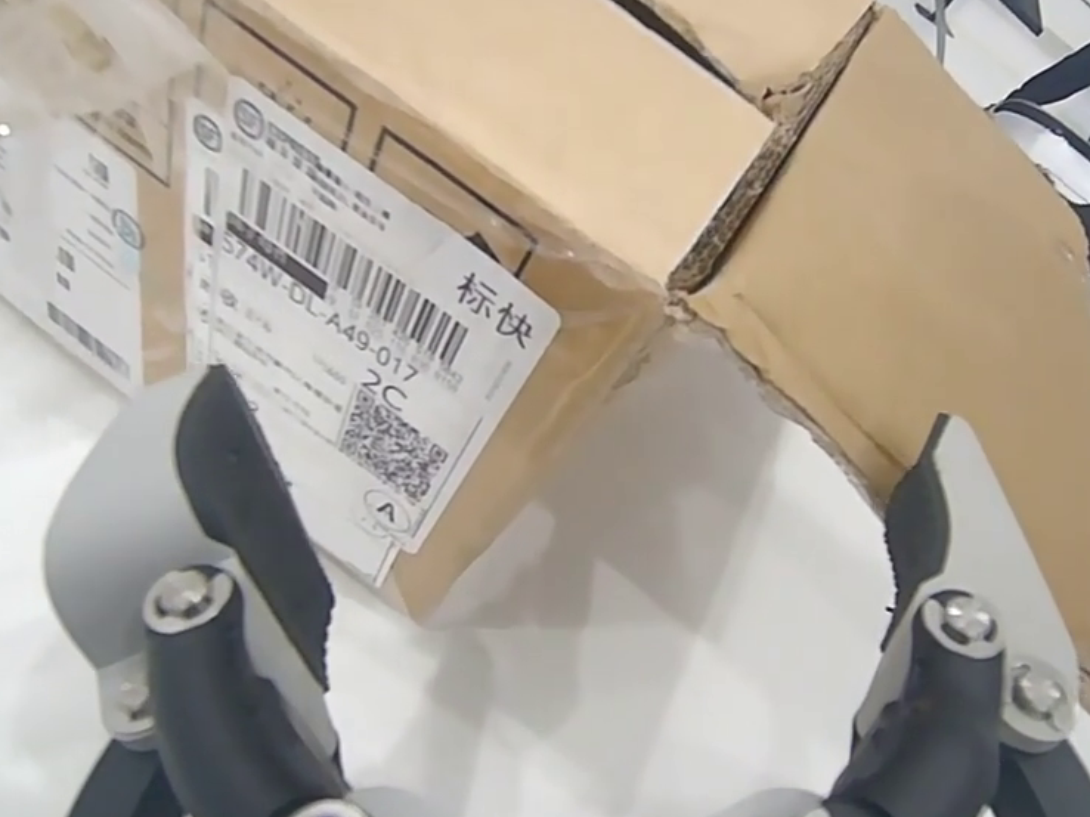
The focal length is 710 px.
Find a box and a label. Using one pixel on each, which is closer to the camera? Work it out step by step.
Box: at (530, 96), depth ≈ 12.7 cm
Label: at (380, 346), depth ≈ 15.0 cm
Comparison: 12.7 < 15.0
Closer: box
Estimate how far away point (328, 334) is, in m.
0.155
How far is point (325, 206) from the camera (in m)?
0.132
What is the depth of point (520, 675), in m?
0.245
